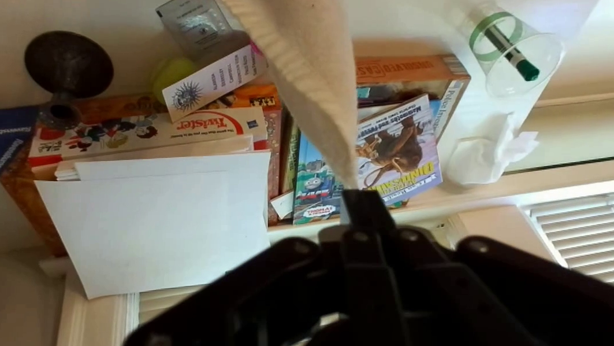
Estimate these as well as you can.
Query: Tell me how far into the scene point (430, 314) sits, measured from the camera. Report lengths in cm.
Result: 10.2 centimetres
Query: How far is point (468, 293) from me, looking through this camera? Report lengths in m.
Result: 0.097 metres
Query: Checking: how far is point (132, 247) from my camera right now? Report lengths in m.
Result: 0.583 metres
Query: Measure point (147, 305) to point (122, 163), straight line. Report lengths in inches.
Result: 12.4 inches
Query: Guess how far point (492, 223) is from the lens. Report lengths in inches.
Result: 31.8 inches
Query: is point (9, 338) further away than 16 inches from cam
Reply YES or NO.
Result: YES
